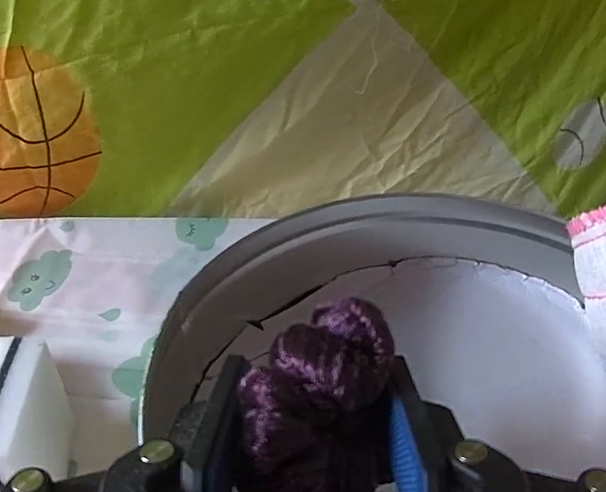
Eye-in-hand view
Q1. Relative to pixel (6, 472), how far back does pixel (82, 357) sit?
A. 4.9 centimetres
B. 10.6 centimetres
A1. B. 10.6 centimetres

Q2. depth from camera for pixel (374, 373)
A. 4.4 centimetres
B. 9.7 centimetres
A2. B. 9.7 centimetres

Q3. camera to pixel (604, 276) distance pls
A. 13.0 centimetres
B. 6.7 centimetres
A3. A. 13.0 centimetres

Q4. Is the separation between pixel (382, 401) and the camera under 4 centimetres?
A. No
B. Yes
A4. A. No

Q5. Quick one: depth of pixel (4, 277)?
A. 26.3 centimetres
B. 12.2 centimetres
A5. A. 26.3 centimetres

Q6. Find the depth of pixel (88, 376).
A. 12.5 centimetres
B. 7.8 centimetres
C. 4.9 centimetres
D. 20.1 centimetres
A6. D. 20.1 centimetres

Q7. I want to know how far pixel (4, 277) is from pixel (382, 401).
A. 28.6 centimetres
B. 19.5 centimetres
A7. A. 28.6 centimetres

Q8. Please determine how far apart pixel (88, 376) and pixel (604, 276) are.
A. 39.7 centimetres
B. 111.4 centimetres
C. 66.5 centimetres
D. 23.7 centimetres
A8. D. 23.7 centimetres

